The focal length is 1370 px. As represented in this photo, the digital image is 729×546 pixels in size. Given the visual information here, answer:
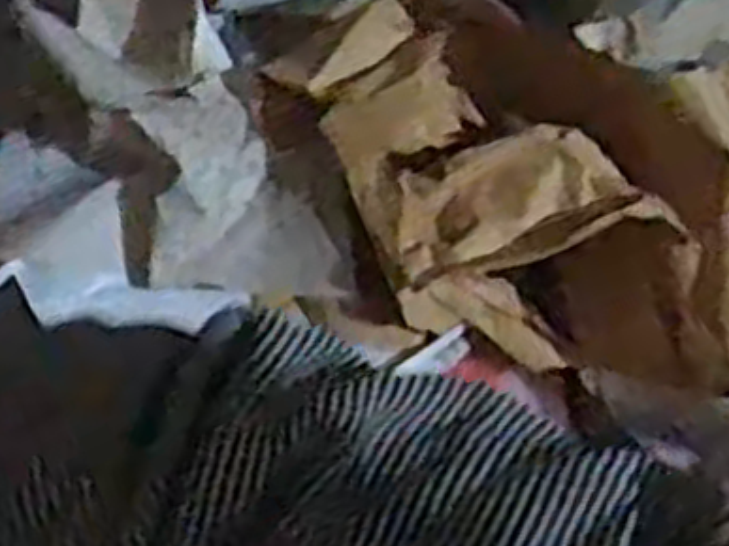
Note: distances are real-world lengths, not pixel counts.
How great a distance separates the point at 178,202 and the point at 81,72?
9.1 cm

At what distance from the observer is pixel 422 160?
68.1 cm

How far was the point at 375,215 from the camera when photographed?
2.244ft

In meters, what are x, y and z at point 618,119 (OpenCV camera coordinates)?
(0.122, -0.074, 0.668)

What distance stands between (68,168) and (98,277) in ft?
0.276

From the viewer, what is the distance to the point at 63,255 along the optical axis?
0.786 metres

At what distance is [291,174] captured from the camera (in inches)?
28.18

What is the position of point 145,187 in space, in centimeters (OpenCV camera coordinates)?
(-12.1, -4.7, 74.9)

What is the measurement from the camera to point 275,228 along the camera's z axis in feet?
2.377

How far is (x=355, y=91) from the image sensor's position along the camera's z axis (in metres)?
0.689

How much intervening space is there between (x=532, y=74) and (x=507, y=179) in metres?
0.065

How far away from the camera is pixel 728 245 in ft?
2.206

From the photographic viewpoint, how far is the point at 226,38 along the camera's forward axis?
796 millimetres

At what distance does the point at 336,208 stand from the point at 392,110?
5.8 cm

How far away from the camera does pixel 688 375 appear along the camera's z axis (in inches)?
26.72

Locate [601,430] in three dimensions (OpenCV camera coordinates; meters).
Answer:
(0.125, 0.083, 0.738)
